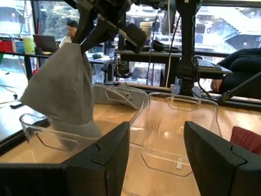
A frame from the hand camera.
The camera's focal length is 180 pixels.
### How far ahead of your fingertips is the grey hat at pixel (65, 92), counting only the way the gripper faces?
5.8 in.

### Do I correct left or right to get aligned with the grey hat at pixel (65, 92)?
Easy: left.

